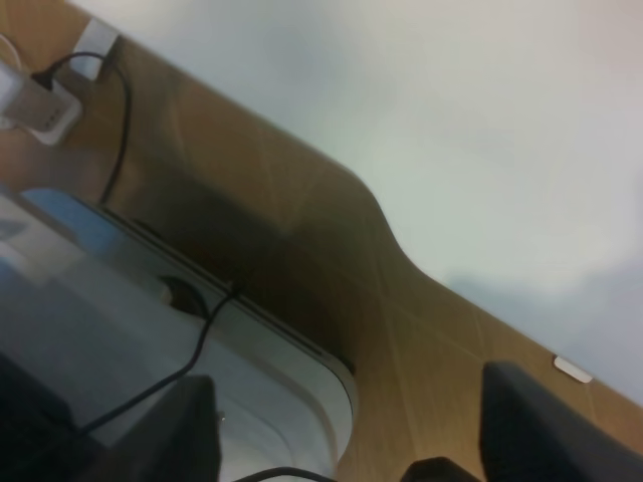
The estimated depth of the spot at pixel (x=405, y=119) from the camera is 31.1 cm.
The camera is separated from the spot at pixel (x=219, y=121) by 127.2 cm.
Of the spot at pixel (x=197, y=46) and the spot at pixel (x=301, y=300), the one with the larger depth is the spot at pixel (x=301, y=300).
